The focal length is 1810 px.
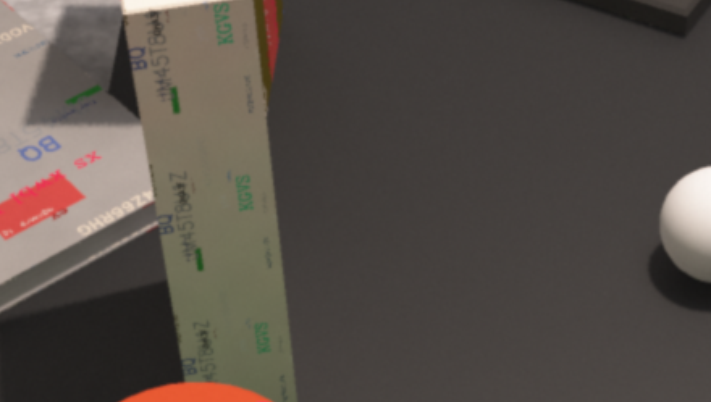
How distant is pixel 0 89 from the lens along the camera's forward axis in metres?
0.757

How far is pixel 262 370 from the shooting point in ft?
1.954

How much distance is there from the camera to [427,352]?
0.655 metres

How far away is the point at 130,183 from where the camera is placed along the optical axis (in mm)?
710

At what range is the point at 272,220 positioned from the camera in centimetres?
55.2
